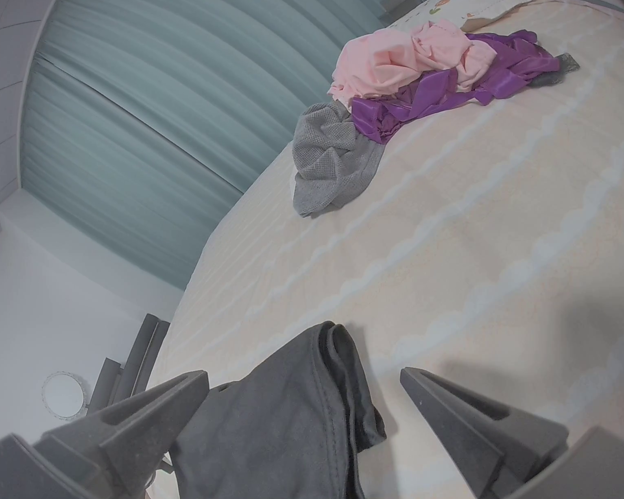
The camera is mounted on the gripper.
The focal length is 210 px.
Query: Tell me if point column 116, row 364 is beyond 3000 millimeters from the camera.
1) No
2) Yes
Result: 1
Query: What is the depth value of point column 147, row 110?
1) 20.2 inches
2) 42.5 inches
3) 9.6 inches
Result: 2
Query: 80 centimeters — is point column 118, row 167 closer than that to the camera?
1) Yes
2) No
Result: 2
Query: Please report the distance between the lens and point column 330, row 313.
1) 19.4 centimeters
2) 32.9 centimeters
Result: 1
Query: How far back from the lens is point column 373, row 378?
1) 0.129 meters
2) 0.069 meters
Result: 1
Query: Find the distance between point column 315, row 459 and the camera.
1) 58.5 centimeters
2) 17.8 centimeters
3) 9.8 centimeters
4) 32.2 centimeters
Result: 3
